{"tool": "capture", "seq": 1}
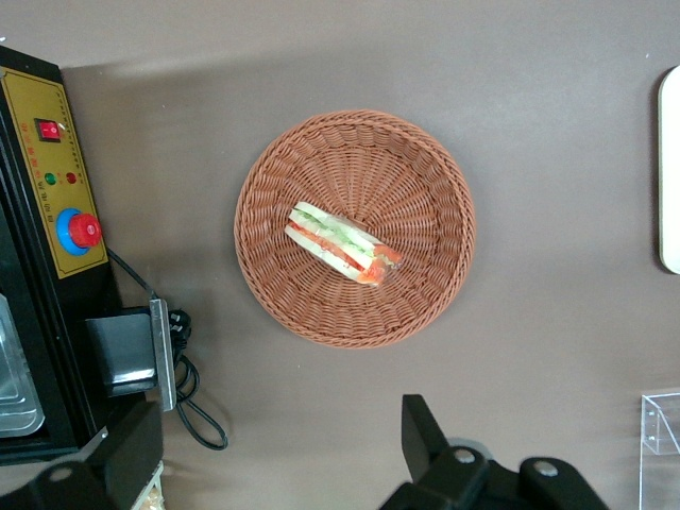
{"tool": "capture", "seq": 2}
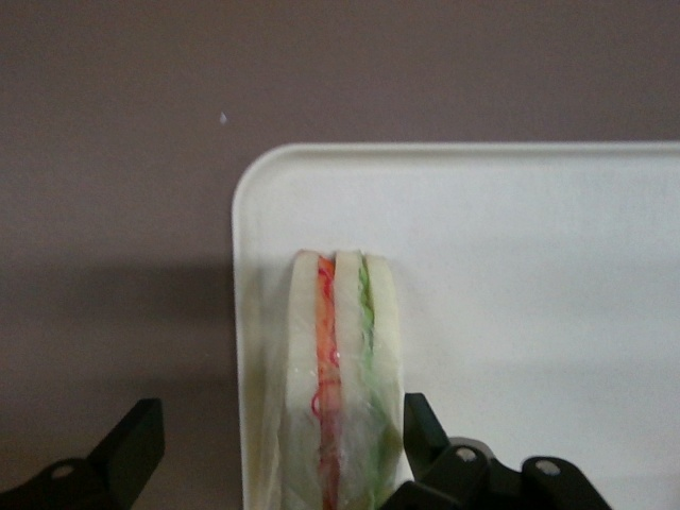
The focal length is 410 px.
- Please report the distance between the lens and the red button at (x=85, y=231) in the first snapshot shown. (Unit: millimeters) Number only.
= 510
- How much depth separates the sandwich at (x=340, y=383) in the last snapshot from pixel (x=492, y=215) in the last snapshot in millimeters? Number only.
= 70
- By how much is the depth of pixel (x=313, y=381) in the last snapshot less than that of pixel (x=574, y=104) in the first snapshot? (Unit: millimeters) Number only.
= 364
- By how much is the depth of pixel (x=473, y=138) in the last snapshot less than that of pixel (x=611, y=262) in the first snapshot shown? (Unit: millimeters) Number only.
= 335
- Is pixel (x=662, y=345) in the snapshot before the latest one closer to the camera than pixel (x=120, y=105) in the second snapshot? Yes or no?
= no
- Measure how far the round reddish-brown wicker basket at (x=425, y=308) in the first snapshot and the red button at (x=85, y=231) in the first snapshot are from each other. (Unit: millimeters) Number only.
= 438
